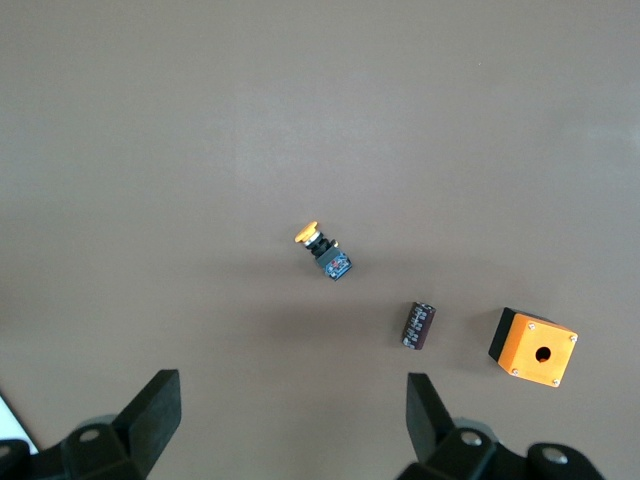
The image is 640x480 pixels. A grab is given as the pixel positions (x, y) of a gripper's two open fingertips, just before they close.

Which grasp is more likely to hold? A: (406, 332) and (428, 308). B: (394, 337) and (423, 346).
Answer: B

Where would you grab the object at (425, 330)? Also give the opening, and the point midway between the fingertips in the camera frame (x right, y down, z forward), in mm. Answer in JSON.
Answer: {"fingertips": [[401, 318], [432, 328]], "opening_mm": 48, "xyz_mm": [134, 117, 550]}

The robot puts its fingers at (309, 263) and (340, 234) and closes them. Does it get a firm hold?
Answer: Yes

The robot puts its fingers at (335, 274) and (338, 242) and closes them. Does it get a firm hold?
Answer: No

